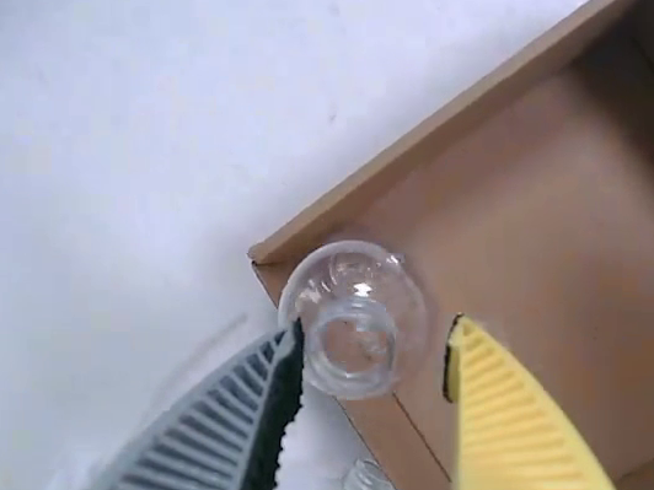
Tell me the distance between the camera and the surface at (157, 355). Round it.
Around 23 cm
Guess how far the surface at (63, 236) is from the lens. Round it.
Around 23 cm
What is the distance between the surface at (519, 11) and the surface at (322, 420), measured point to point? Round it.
Around 17 cm
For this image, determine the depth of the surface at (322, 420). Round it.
Around 22 cm
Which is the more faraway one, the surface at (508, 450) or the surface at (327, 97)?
The surface at (327, 97)
